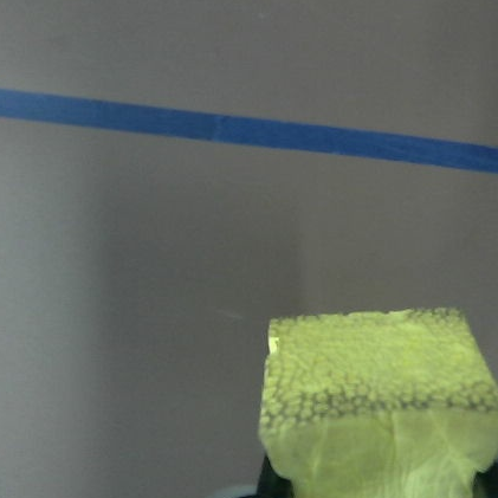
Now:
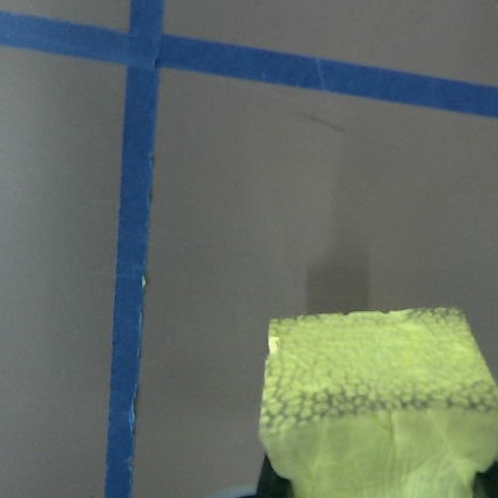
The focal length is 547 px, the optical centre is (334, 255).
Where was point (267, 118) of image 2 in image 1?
out of view
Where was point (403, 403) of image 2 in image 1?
moved
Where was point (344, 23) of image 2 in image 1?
out of view
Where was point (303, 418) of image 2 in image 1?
moved
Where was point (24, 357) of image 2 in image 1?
hidden
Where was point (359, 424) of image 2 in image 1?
moved
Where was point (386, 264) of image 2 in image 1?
out of view
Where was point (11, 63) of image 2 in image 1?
[469, 182]
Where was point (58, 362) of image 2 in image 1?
hidden
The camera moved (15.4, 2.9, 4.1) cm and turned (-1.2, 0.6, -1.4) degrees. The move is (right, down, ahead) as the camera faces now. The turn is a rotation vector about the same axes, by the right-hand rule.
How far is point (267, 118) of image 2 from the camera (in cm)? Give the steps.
Match in image 1: out of view, so can't triangulate
Depth ≈ 18.3 cm
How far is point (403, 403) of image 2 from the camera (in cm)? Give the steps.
Match in image 1: it moved, so can't triangulate
Depth ≈ 12.6 cm
